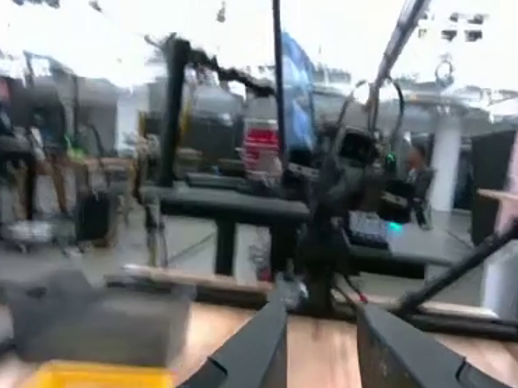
is the yellow plastic bin at (72, 387) more right than the gripper fingers
no

Measured only along the gripper's pointing direction, how far away from the fingertips is the yellow plastic bin at (72, 387) (centimeters)?
24.6 centimeters

